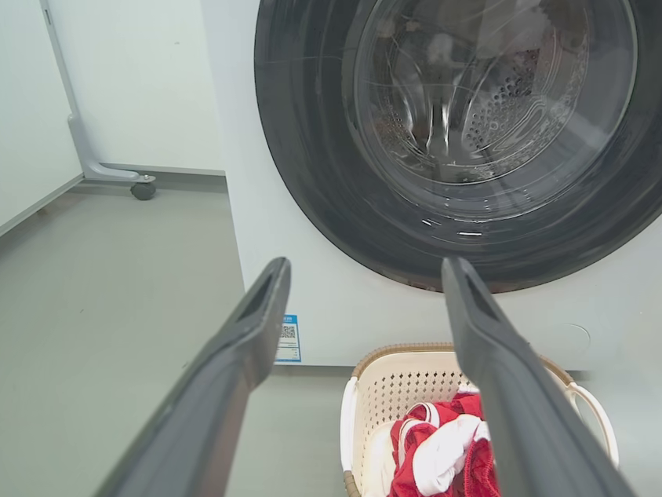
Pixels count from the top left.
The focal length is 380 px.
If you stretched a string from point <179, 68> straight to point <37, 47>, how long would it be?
32.9 centimetres.
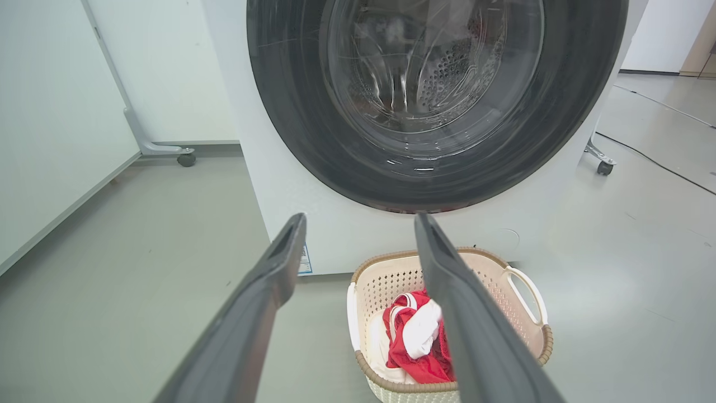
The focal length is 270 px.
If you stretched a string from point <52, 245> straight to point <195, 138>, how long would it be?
61.3 centimetres.
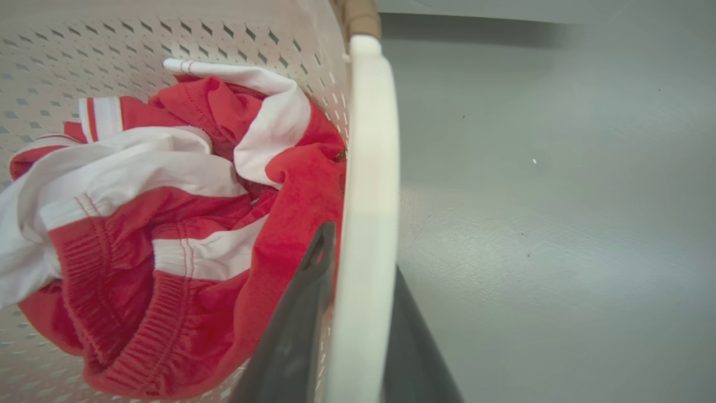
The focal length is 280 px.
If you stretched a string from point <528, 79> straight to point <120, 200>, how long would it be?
27.8 centimetres.
